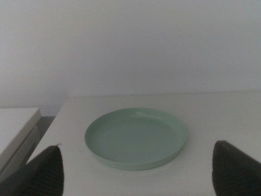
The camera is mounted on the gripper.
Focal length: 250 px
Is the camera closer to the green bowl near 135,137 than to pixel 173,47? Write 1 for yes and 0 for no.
1

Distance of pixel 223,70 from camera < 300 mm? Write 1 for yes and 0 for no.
0

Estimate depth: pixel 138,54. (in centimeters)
Around 59.7 cm.

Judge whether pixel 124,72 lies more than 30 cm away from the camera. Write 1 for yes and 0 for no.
1

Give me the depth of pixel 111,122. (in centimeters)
Roughly 51.1 cm from the viewpoint.

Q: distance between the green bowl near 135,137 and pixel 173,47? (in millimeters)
Around 250 mm.

